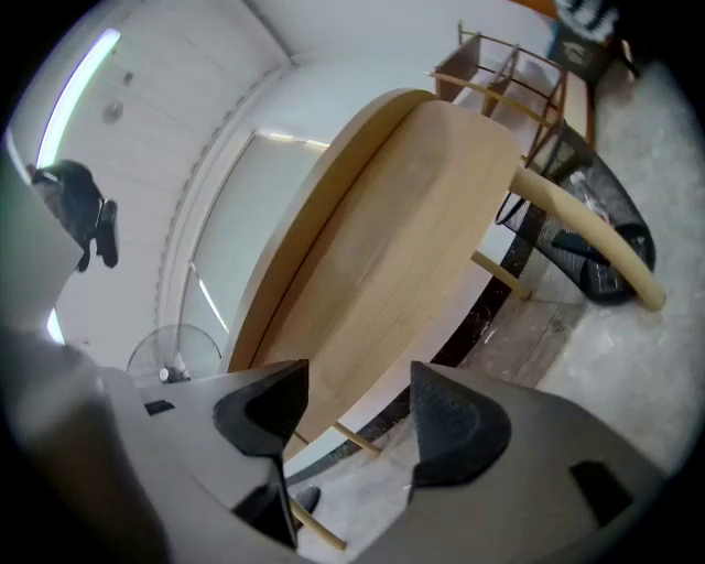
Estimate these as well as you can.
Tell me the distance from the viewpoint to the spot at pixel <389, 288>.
12.6 cm

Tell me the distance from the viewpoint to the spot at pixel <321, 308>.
14.3 cm

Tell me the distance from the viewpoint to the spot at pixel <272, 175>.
115.8 cm

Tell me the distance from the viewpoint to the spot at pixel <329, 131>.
83.4 cm

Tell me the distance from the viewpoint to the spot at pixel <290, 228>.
11.9 cm

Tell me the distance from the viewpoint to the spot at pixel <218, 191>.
145.4 cm

